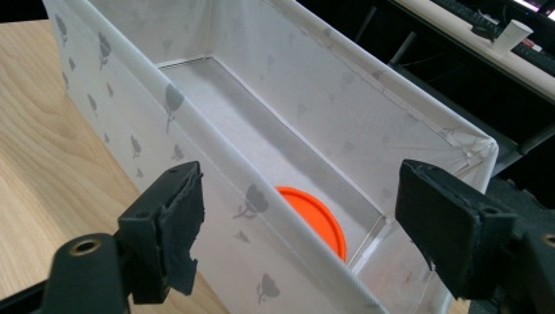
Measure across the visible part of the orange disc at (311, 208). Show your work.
True size ≈ 10.5 cm
Edge pixels: (291, 187), (345, 245)
Apparent size = sqrt((345 - 291)^2 + (245 - 187)^2) = 79 px
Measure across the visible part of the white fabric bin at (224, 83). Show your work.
True size ≈ 43.5 cm
Edge pixels: (114, 156), (495, 156)
Apparent size = 495 - 114 = 381 px
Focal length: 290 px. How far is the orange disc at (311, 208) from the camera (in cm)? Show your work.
Depth = focal length * true size / apparent size = 290 * 10.5 / 79 = 38.5 cm
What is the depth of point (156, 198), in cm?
7.4
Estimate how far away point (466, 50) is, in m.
0.90
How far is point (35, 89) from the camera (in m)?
0.40
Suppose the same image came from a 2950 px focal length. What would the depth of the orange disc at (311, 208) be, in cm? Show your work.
Depth = focal length * true size / apparent size = 2950 * 10.5 / 79 = 392.1 cm
